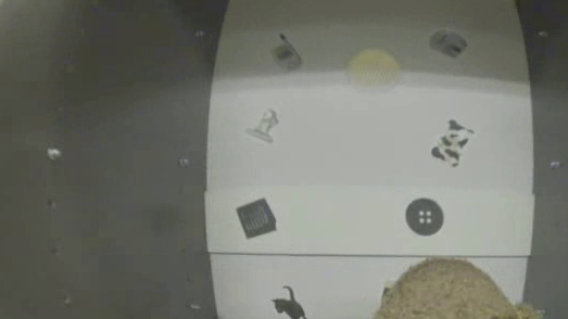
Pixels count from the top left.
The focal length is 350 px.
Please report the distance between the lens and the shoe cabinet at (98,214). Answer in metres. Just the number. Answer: 0.220
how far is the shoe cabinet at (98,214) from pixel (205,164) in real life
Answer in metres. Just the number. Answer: 0.163
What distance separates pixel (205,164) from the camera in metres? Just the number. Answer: 0.372
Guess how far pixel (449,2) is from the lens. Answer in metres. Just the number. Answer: 0.344
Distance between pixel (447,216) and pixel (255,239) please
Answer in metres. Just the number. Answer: 0.191
